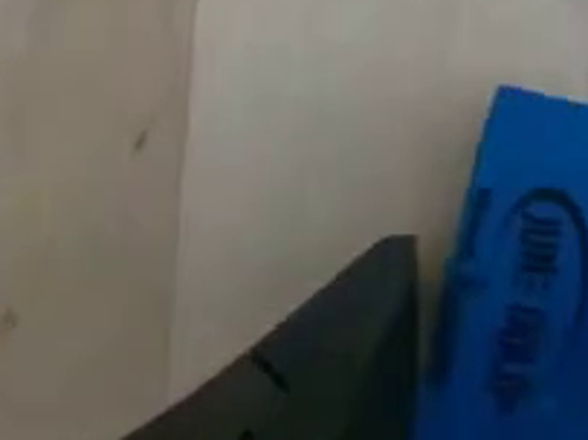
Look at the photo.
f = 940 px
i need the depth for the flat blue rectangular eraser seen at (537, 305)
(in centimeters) 8.8 centimeters
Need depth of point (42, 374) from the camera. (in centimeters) 10.4 centimeters
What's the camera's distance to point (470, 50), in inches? 3.8 inches
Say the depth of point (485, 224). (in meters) 0.088 meters
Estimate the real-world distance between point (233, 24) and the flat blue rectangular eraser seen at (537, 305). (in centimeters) 4.2 centimeters
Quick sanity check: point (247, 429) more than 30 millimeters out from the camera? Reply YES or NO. YES
